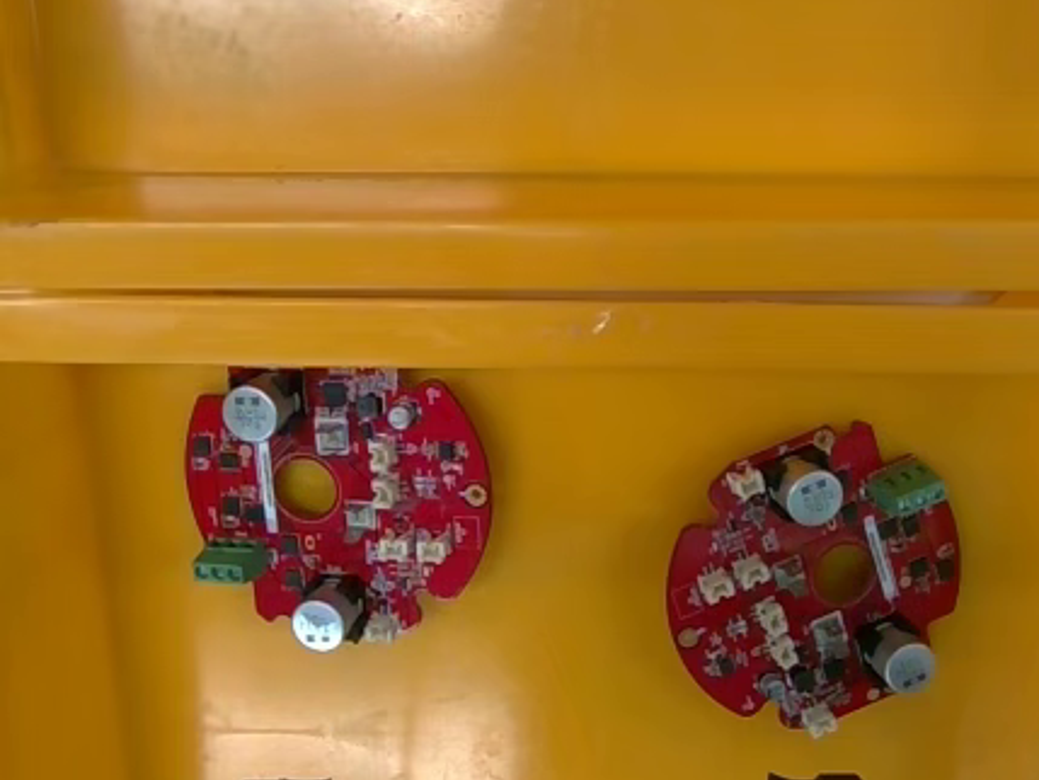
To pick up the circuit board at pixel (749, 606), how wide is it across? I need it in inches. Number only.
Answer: 3.5
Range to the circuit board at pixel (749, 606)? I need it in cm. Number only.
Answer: 27.6
